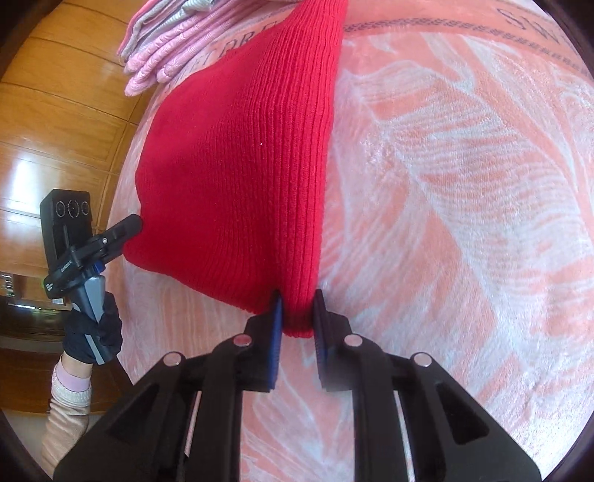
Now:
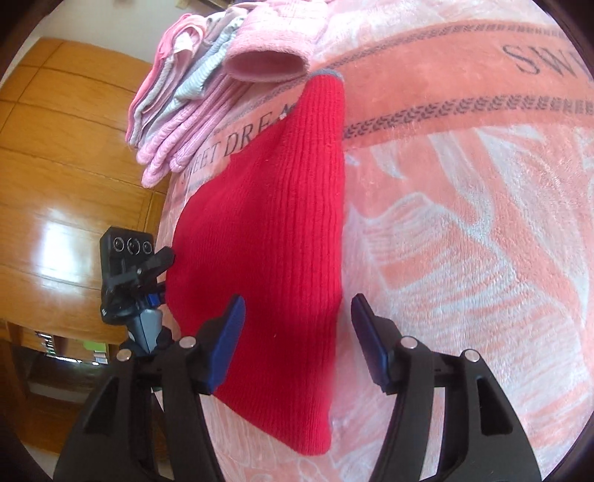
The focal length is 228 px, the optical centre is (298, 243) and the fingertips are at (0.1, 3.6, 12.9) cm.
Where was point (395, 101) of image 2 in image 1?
[394, 14]
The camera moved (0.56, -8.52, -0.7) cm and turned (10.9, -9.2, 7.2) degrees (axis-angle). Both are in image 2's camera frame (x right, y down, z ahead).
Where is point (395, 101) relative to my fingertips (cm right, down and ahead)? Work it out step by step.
Same point in image 1: (394, 14)
Lens distortion: too large to triangulate
Depth ≈ 14.8 cm
Right of the camera ≈ 8.0 cm
Down from the camera ≈ -11.6 cm
Offset = (right, down, depth) − fingertips = (8.0, -11.6, 14.8) − (0.1, 3.6, 12.9) = (7.9, -15.2, 1.9) cm
Between the fingers? no
